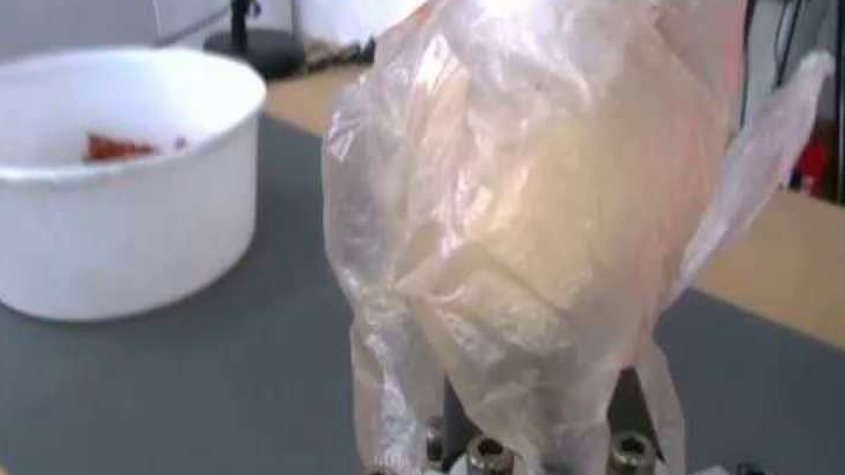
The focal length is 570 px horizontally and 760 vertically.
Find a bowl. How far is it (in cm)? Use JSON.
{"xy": [75, 241], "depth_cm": 36.3}
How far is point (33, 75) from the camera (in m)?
0.46
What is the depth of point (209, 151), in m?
0.38
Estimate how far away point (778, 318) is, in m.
0.46
